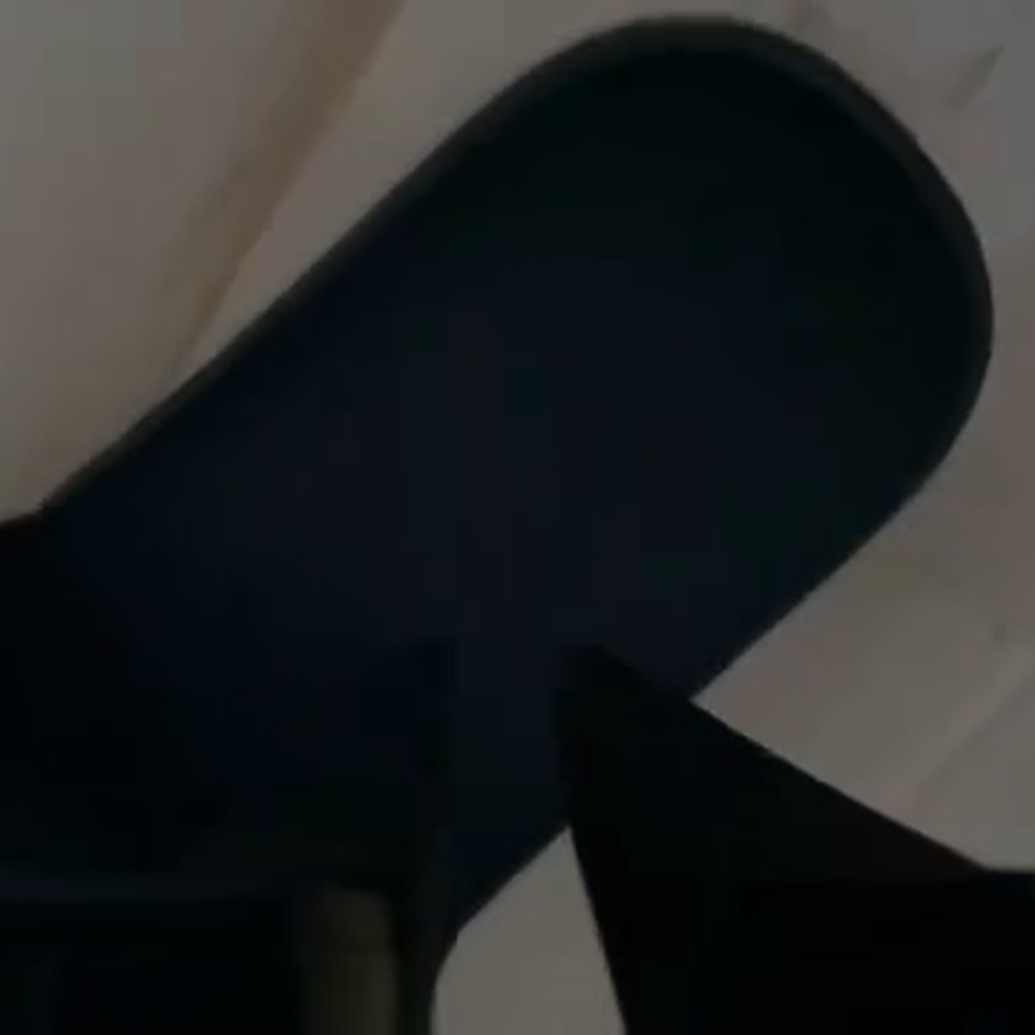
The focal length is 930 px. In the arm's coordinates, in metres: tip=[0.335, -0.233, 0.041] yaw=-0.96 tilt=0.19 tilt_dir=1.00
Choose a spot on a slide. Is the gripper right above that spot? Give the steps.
Slide: pixel (441, 547)
Where the gripper would land: (501, 614)
Offset right in the image ≈ -0.008 m
Offset up in the image ≈ 0.011 m
Image right, in the arm's axes = (cos(yaw), sin(yaw)) = (cos(-0.96), sin(-0.96)) = (0.574, -0.819)
Image up, in the arm's axes = (-sin(yaw), cos(yaw)) = (0.819, 0.574)
Move = offset right × image right + offset up × image up = -0.008 × (0.574, -0.819) + 0.011 × (0.819, 0.574) = (0.004, 0.013) m
Goal = tip + move = (0.335, -0.233) + (0.004, 0.013) = (0.339, -0.220) m
Distance to move = √(0.004² + 0.013²) = 0.014 m
Lined up (within 0.02 m)? 0.014 < 0.02, so yes
